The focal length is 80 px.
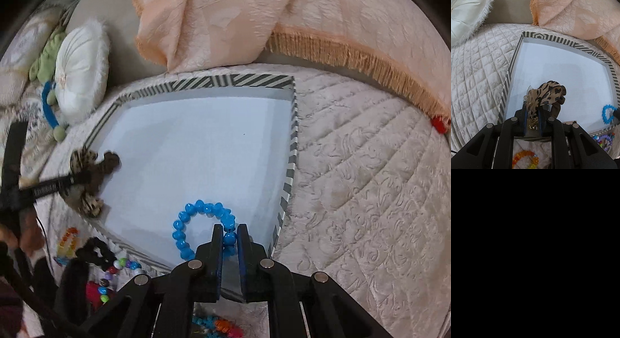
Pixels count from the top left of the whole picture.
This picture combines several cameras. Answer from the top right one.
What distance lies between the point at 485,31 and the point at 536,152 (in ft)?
1.377

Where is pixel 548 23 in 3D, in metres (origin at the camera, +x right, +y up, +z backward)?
(0.054, 0.241, -0.245)

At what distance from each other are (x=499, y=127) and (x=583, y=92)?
18.1cm

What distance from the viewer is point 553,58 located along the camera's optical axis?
0.190m

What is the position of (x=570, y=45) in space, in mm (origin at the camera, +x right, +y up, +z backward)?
(99, 110, -193)

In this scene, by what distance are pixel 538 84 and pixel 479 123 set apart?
0.144 meters

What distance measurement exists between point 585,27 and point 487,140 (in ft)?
1.284

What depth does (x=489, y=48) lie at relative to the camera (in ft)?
0.626

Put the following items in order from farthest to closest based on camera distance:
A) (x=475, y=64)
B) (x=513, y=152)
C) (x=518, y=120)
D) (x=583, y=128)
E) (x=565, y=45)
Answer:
1. (x=565, y=45)
2. (x=475, y=64)
3. (x=583, y=128)
4. (x=513, y=152)
5. (x=518, y=120)

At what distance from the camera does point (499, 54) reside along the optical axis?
0.604ft

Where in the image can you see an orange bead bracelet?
(525, 159)

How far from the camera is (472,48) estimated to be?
7.29 inches

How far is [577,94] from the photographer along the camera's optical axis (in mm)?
161

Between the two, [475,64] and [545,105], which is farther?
[475,64]

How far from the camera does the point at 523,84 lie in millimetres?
153

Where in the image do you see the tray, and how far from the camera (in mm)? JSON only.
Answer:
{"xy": [559, 39], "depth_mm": 182}

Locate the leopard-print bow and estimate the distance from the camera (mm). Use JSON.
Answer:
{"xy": [546, 95], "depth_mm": 114}

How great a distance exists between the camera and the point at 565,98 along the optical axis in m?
0.153

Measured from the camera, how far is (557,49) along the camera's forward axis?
0.675 feet

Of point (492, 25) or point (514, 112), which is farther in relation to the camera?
point (492, 25)
